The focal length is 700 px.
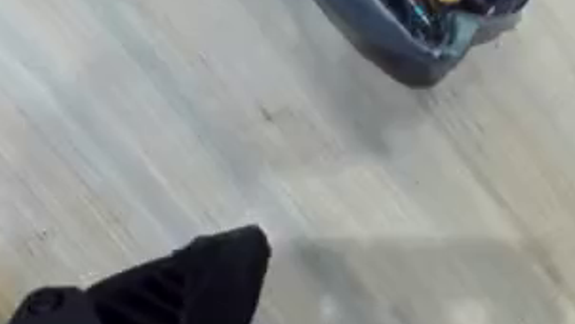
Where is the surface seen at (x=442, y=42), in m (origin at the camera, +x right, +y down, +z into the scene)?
(0.084, -0.065, 0.372)

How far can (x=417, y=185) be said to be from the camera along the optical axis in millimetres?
411

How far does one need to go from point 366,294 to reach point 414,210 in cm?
5.7

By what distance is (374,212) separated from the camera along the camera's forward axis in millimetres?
411

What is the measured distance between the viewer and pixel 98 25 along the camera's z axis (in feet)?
1.383

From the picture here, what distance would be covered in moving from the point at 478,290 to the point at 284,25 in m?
0.195

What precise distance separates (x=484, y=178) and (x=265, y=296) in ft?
0.485

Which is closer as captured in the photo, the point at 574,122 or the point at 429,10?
the point at 429,10

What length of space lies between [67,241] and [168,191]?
2.39 inches

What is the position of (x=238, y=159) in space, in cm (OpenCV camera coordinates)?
(-2.7, -0.1, 41.5)

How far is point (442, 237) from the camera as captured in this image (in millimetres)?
409

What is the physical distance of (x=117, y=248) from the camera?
415 millimetres

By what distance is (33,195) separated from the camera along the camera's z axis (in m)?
0.418

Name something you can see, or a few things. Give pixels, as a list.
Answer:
- bag (345,4)

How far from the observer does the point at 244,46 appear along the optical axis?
0.418 metres

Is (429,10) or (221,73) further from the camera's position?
(221,73)

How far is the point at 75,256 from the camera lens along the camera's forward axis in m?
0.416
